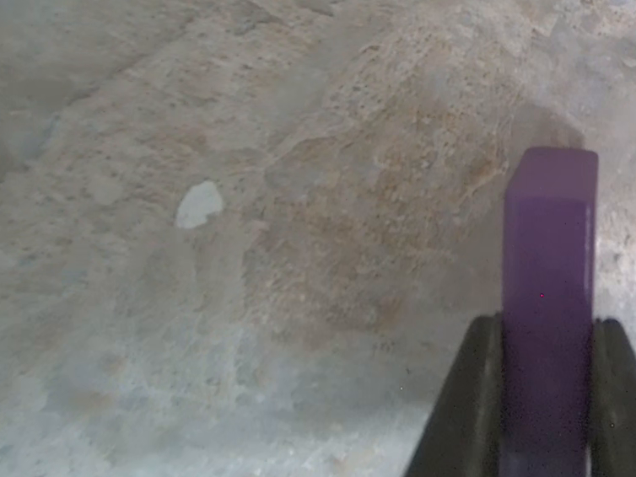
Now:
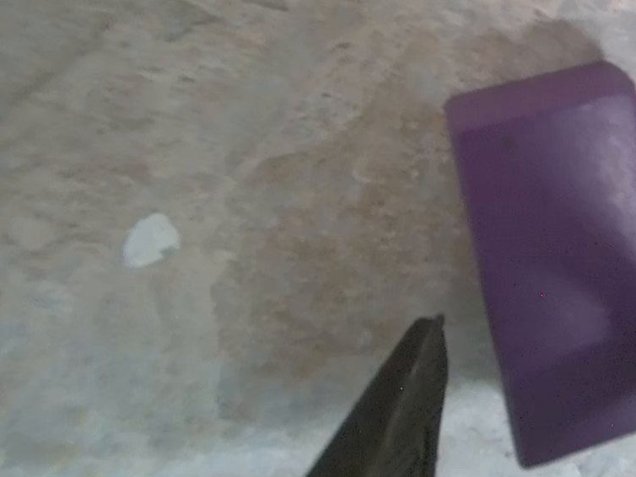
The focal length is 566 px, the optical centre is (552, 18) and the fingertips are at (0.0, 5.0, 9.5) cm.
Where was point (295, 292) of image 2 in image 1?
[314, 265]
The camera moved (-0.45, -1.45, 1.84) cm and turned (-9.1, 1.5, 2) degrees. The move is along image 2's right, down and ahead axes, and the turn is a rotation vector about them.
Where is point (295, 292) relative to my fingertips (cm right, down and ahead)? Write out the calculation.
Match in image 1: (314, 265)
Lens distortion: small
Without the rotation = (314, 265) rotated by (9.1, -1.5, -2) degrees = (317, 174)
Shift in y = 174 - 292 = -118 px
Pixels from centre = 174 - 18 = 156 px
Depth = (focal length * move down - pixels from centre * move ahead) / shift = (566 * (-1.45) - 156 * 1.84) / (-118) = (-820.7 - 287.04) / (-118) = -1107.74 / (-118) = 9.4 cm
Right of the camera: about -4.3 cm
Down from the camera: about 4.2 cm
From the fingertips = (right, down, depth) - fingertips = (-4.3, 4.2, 9.4) - (0.0, 5.0, 9.5) = (-4.3, -0.8, -0.1) cm
Would closing now pinch that exact spot? maybe
